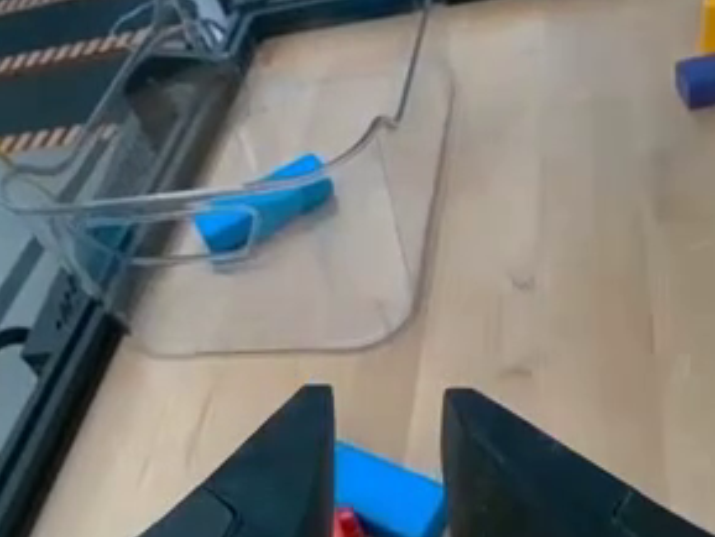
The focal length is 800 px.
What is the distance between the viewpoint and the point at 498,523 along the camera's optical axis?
3.33 inches

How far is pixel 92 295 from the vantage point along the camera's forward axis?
1.257ft

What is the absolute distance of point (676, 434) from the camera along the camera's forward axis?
0.290 meters

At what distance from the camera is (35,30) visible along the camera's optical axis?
2.991 m

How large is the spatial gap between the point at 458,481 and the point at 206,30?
1.736 feet

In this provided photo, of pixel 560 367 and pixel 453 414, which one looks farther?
pixel 560 367

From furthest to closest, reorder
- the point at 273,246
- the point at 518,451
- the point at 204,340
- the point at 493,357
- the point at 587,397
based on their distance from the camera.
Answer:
the point at 273,246 → the point at 204,340 → the point at 493,357 → the point at 587,397 → the point at 518,451

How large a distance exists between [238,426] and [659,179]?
0.226 m

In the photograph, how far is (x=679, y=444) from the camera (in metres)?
0.288

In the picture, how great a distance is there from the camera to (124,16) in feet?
9.332

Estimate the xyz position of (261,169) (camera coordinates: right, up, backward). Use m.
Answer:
(-0.058, 0.059, -0.480)

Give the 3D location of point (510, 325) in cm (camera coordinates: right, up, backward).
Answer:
(6.5, -2.5, -34.6)

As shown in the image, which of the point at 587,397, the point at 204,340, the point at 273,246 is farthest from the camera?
the point at 273,246

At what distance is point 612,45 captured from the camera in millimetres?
473

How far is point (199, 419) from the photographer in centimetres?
35.4

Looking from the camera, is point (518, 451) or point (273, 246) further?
point (273, 246)

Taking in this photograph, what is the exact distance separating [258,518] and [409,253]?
0.295 metres

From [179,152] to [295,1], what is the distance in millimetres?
168

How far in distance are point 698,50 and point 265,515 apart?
0.446 metres

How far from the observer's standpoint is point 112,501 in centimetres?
33.4

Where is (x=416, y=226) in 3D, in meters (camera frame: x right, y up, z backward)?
(0.027, 0.019, -0.372)

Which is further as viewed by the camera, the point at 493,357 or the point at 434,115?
the point at 434,115

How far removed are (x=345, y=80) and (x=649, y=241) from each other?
9.55 inches
